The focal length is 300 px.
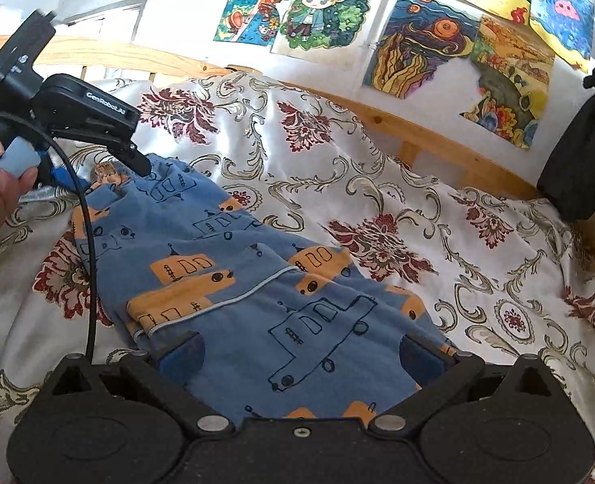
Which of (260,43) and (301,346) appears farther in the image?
(260,43)

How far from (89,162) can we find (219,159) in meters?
0.193

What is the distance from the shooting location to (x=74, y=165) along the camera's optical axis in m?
0.251

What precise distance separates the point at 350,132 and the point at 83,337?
0.613 m

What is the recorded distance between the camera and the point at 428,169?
73.1cm

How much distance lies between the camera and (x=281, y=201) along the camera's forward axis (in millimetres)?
401

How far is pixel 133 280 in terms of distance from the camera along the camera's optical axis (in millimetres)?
179

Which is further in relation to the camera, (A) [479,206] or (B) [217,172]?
(A) [479,206]

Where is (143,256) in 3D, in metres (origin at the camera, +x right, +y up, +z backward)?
(-0.116, -0.009, -0.207)

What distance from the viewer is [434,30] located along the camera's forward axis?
647mm

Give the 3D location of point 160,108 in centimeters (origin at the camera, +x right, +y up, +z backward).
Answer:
(-20.6, 20.5, -39.3)

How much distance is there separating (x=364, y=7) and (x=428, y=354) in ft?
3.166

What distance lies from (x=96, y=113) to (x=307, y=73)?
2.560ft

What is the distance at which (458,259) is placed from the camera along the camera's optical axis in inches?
16.99

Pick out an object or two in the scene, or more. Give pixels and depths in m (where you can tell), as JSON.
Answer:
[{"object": "floral bedspread", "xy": [420, 211], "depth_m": 0.489}, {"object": "black cable", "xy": [91, 268]}, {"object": "dark garment", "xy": [585, 146]}, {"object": "wooden bed rail", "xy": [440, 138], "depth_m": 0.693}]

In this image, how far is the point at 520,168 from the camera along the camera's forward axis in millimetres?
673

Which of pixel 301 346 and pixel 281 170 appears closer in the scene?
pixel 301 346

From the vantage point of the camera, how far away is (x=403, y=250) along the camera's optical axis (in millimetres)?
411
